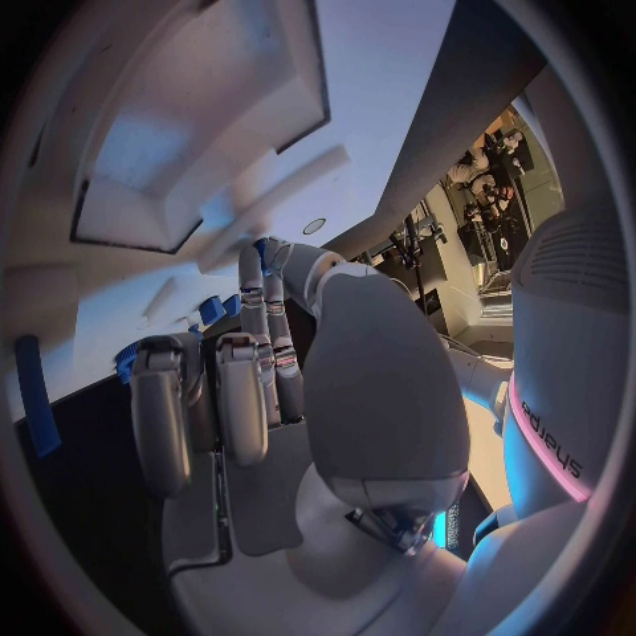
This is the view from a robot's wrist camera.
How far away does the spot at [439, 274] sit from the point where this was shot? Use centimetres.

about 118.3 cm

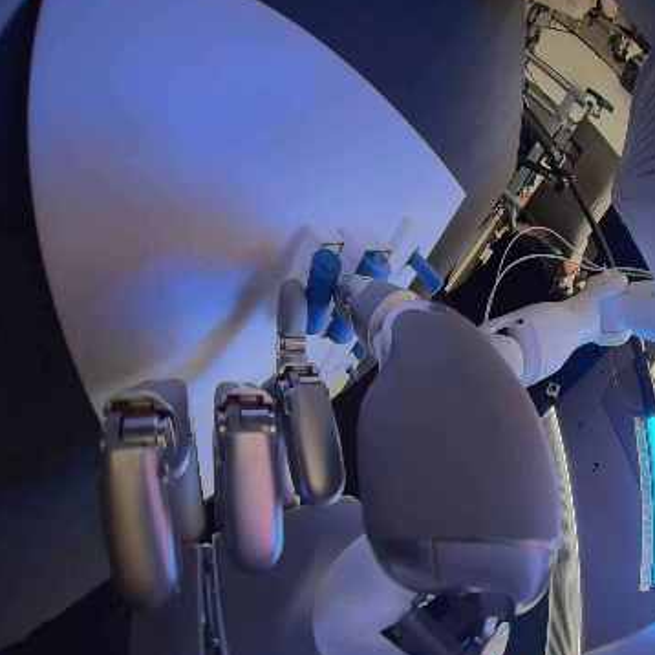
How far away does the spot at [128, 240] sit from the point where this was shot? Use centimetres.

about 6.2 cm

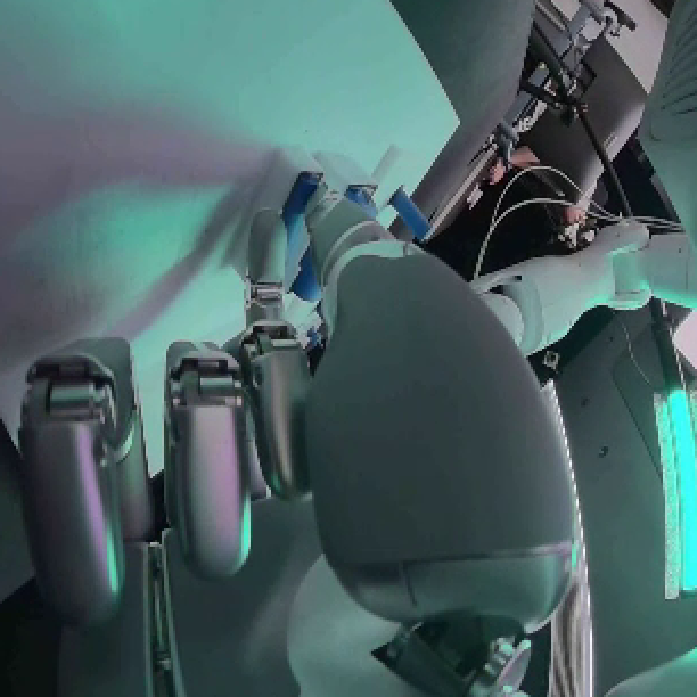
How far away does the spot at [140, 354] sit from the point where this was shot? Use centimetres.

about 12.2 cm

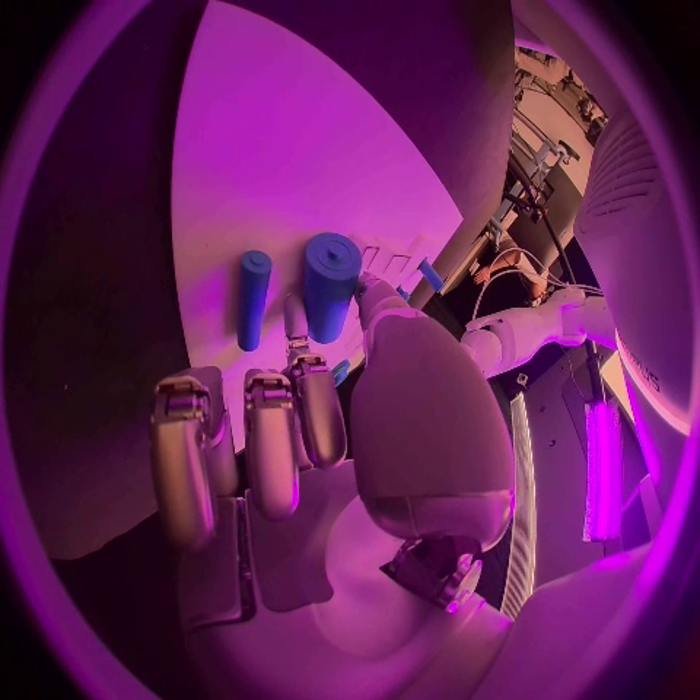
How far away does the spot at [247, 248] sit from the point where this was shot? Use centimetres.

about 8.1 cm

